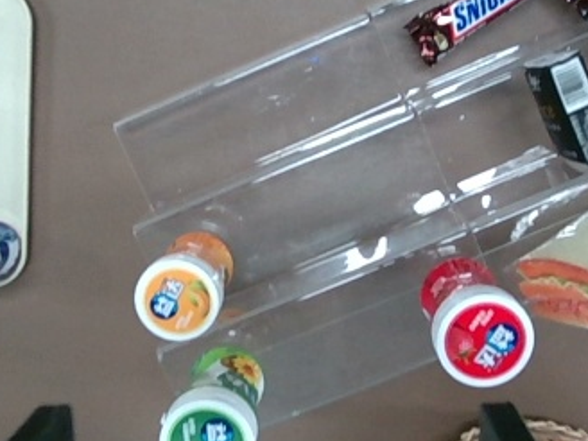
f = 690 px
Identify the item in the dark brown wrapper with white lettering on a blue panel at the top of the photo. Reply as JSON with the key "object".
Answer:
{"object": "Snickers bar"}
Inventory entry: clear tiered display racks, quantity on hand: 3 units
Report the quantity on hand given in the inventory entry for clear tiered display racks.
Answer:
The quantity on hand is 3 units.
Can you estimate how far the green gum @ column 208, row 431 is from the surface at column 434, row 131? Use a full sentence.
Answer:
Measured point to point, the surface at column 434, row 131 and the green gum @ column 208, row 431 are 31.7 centimetres apart.
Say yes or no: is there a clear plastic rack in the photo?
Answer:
Yes, there is
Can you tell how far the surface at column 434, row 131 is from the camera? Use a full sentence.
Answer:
The surface at column 434, row 131 has a depth from the camera of 58.8 centimetres.
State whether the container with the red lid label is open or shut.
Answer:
Shut
